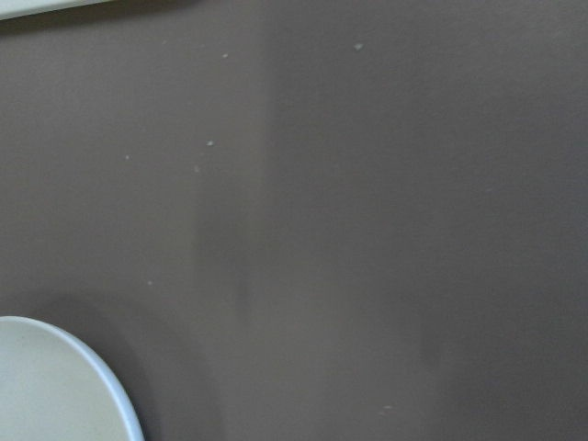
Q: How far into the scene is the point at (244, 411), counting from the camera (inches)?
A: Around 9.2 inches
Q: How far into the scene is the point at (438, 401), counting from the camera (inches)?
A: Around 7.8 inches
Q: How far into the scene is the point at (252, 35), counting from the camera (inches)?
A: Around 9.5 inches
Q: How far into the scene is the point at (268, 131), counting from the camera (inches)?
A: Around 9.2 inches
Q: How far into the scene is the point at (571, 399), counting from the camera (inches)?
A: Around 7.1 inches
